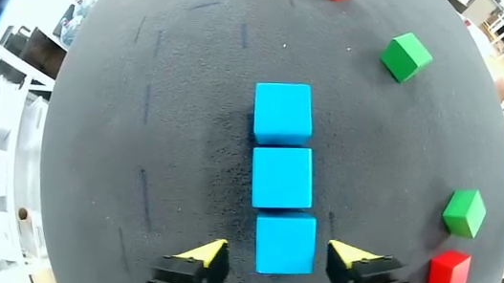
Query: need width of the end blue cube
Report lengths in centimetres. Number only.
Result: 3.0
